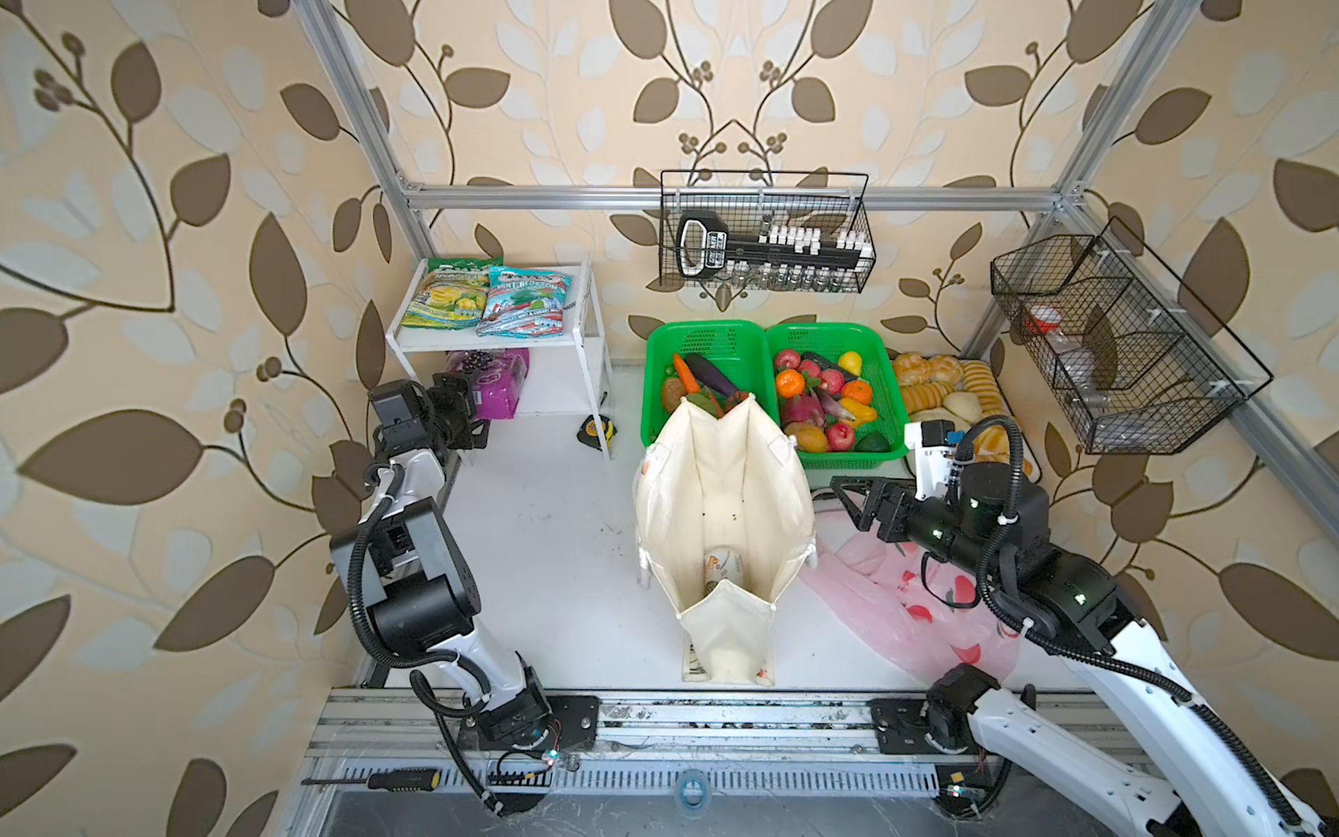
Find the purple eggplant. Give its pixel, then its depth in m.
(704, 368), 1.160 m
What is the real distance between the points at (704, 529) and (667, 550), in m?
0.159
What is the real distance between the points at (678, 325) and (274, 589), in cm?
84.3
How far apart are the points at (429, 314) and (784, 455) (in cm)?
59.3
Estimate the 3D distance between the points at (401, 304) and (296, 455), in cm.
27.2
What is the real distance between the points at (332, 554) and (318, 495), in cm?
35.7
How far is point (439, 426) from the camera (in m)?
0.767
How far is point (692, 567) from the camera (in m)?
0.858
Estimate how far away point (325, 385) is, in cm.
76.5
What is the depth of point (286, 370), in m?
0.696
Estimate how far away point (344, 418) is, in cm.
80.6
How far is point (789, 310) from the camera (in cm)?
115.1
